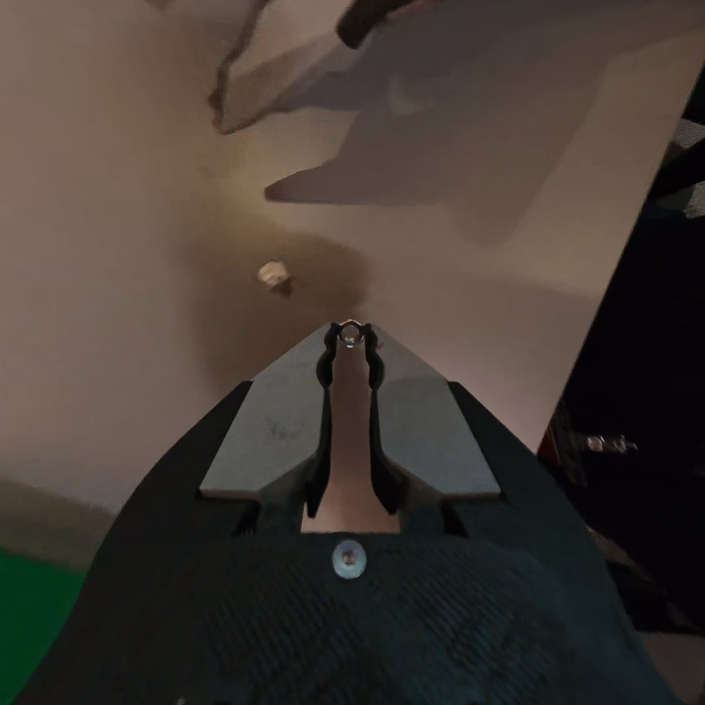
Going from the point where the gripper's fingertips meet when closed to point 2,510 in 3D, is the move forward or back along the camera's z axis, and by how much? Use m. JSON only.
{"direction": "forward", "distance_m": 0.043}

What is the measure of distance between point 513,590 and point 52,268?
252 millimetres

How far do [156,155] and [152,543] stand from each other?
0.639 ft

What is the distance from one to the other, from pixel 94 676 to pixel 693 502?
308 mm

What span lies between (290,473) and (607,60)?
0.252 metres

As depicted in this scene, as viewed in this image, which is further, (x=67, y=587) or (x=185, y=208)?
(x=67, y=587)

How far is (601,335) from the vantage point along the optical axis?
26.3cm

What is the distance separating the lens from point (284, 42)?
98 mm

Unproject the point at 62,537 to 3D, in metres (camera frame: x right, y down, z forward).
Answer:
(-0.195, 0.125, 0.199)

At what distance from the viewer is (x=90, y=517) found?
0.197m

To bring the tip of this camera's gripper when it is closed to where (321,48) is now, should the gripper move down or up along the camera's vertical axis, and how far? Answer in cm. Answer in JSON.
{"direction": "up", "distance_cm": 8.6}

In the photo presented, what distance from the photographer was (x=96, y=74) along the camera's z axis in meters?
0.157

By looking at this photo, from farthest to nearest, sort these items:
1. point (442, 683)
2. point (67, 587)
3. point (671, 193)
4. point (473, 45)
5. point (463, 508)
1. point (671, 193)
2. point (67, 587)
3. point (473, 45)
4. point (463, 508)
5. point (442, 683)

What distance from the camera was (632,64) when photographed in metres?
0.157

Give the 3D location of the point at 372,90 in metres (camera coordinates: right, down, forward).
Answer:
(0.011, -0.141, 0.159)

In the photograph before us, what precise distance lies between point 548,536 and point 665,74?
0.246 metres

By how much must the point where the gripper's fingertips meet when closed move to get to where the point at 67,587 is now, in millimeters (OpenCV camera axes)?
(-185, 167, 40)

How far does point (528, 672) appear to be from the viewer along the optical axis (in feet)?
0.128

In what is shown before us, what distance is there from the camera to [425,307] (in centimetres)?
17.7

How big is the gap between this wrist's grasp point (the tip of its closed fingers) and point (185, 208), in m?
0.117

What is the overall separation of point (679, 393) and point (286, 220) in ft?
0.941

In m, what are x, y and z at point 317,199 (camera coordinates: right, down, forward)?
(-0.020, -0.087, 0.168)

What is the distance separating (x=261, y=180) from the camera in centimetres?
16.6

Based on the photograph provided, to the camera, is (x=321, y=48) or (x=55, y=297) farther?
(x=55, y=297)

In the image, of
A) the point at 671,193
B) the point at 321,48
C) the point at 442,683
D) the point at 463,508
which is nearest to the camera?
the point at 442,683

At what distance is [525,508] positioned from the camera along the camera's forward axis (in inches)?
2.39

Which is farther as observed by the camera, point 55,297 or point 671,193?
point 671,193
